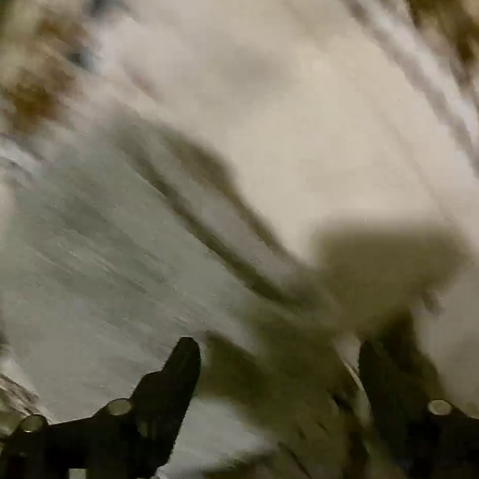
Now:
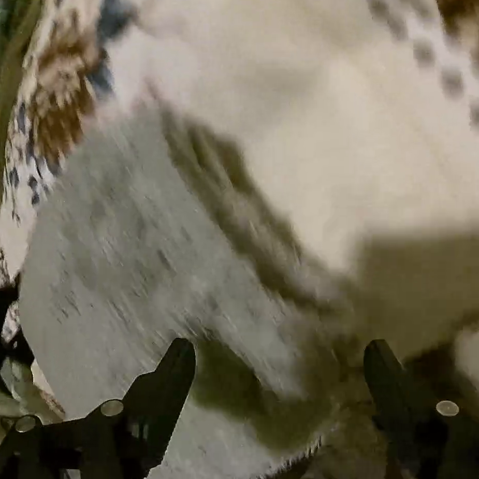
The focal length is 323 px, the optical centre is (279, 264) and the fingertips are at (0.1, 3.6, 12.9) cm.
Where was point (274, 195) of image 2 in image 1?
[248, 185]
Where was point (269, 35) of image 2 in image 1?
[250, 25]
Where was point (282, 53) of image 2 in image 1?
[261, 41]
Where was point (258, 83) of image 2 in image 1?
[236, 67]
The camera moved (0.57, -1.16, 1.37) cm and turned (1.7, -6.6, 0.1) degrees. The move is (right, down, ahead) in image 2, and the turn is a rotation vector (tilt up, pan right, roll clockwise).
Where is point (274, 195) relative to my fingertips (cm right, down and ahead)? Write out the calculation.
In image 1: (248, 185)
Lens distortion: too large to triangulate
Depth ≈ 18.1 cm
Right of the camera = (x - centre x) × depth / focal length = (274 - 279) × 18.1 / 323 = -0.3 cm
Down from the camera = (y - centre y) × depth / focal length = (195 - 264) × 18.1 / 323 = -3.9 cm
From the fingertips = (right, down, depth) - fingertips = (-0.3, -3.9, 18.1) - (0.1, 3.6, 12.9) = (-0.4, -7.5, 5.2) cm
Would closing now pinch that exact spot? no
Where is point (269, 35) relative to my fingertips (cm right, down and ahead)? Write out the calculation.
In image 1: (250, 25)
Lens distortion: too large to triangulate
Depth ≈ 13.7 cm
Right of the camera ≈ -0.5 cm
Down from the camera ≈ -11.9 cm
From the fingertips = (right, down, depth) - fingertips = (-0.5, -11.9, 13.7) - (0.1, 3.6, 12.9) = (-0.6, -15.5, 0.8) cm
Would closing now pinch that exact spot? no
